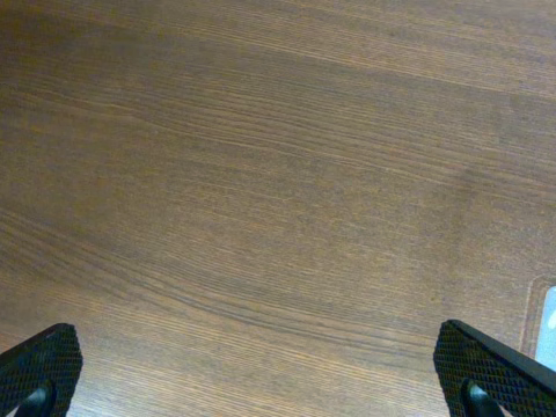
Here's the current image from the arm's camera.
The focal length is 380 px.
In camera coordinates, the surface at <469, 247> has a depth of 34.6 centimetres.
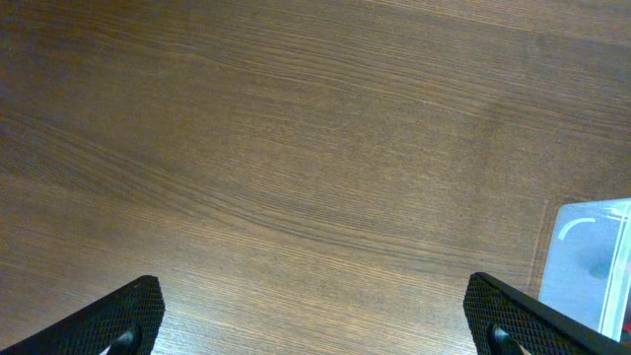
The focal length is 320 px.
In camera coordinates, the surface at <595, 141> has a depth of 32.4 centimetres.
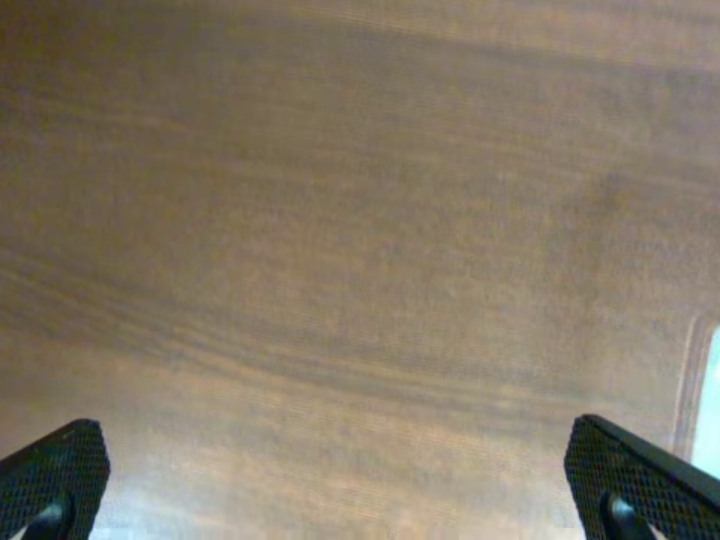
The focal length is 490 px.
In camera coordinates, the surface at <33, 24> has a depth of 38.5 centimetres.
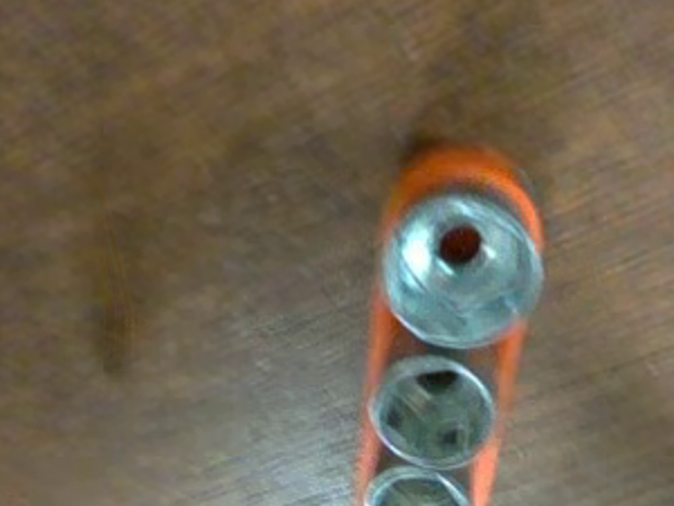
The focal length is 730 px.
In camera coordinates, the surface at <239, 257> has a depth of 10.2 centimetres.
